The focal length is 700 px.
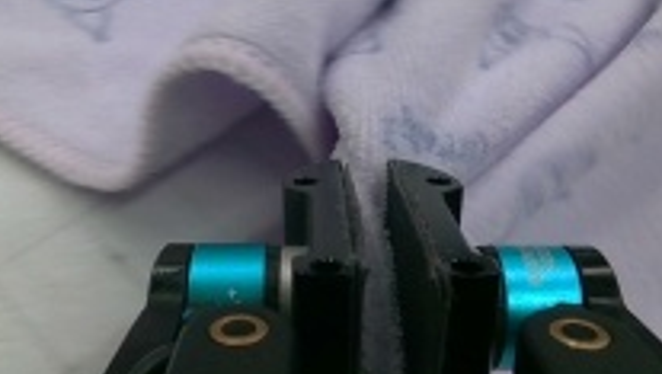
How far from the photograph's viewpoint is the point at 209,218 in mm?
127

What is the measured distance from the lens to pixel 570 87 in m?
0.132

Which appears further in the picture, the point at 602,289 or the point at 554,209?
the point at 554,209

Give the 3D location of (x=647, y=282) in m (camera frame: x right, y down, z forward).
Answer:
(0.060, 0.018, 0.135)

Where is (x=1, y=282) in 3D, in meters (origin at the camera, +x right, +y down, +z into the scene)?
(-0.058, 0.017, 0.119)

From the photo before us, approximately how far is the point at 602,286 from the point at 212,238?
6.8 cm

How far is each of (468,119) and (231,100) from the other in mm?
42

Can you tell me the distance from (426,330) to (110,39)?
0.337 ft

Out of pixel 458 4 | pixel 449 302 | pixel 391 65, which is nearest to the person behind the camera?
pixel 449 302

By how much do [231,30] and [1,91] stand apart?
0.170ft

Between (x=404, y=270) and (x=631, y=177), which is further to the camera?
(x=631, y=177)

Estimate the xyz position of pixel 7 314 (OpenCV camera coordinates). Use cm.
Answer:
(-5.5, 2.2, 11.6)

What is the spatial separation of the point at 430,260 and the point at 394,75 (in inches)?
1.75

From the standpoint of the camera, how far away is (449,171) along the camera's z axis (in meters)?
0.115

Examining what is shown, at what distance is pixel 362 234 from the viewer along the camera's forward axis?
0.097 m

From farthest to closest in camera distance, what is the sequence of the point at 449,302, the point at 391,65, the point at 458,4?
the point at 458,4 > the point at 391,65 > the point at 449,302

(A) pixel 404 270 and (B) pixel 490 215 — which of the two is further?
(B) pixel 490 215

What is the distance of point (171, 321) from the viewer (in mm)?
77

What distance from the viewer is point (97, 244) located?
0.128 meters

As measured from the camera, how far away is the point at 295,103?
0.109 m

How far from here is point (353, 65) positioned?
0.115m

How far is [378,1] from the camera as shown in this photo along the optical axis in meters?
0.136
